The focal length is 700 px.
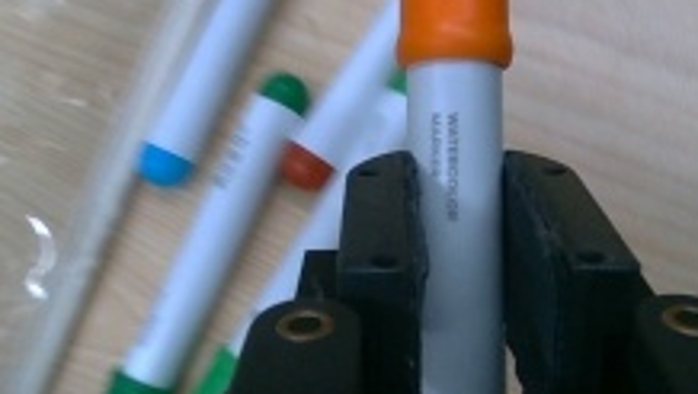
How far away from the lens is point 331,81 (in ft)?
0.666

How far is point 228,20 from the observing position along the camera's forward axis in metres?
0.195

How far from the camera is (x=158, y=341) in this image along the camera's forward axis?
0.621 ft

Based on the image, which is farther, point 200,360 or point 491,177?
point 200,360

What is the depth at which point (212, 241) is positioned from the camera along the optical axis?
0.617ft

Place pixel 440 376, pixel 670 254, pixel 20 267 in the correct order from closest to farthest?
pixel 440 376
pixel 670 254
pixel 20 267

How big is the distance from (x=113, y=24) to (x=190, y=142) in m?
0.052

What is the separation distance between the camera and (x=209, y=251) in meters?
0.188

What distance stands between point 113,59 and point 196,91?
3.8 cm

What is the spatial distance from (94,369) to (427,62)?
0.145m

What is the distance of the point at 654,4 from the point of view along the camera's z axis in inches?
7.60

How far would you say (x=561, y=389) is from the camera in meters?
0.076

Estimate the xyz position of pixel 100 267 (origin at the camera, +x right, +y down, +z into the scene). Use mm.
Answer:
(-70, 20, 205)

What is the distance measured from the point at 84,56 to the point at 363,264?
168 mm

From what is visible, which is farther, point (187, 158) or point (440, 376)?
point (187, 158)

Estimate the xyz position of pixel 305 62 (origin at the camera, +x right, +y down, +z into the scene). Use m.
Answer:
(-0.012, -0.040, 0.205)

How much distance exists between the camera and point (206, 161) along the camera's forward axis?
204 mm

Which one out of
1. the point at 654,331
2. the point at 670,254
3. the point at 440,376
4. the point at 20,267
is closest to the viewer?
the point at 654,331

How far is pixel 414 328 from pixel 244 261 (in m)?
0.127

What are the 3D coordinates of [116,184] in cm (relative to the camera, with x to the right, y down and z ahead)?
(-6.5, -0.4, 20.1)

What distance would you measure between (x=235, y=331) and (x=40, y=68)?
10.0cm

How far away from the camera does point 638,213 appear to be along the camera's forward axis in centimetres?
18.7
